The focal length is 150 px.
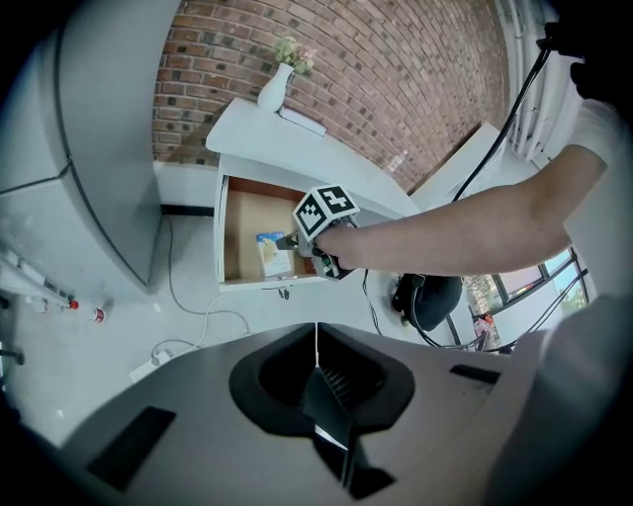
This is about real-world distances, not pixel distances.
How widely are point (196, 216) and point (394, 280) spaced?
7.223 ft

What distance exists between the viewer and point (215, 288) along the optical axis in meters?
0.746

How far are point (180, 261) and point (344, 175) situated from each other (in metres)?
0.984

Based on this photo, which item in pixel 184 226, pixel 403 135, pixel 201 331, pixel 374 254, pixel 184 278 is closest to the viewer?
pixel 374 254

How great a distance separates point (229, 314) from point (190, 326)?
0.220 metres

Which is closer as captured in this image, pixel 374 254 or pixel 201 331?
pixel 374 254

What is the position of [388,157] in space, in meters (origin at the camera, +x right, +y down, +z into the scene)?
(0.610, -0.808, 1.114)

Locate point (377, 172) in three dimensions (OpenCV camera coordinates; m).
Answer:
(0.406, -0.535, 0.923)

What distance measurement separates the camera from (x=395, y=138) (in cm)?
95.8

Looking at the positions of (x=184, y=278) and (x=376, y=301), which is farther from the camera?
(x=376, y=301)

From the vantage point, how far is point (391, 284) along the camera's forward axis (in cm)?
174.7

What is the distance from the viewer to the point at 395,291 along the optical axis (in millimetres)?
1714

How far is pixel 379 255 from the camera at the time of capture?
214 mm

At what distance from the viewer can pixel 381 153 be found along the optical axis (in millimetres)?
1059

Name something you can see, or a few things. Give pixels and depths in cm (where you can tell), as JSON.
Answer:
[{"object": "drawer", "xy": [236, 232], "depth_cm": 43.6}, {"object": "white vase", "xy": [275, 88]}]

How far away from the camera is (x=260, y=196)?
0.505 m

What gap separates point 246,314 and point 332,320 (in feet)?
1.998

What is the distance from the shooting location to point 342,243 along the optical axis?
0.236 m
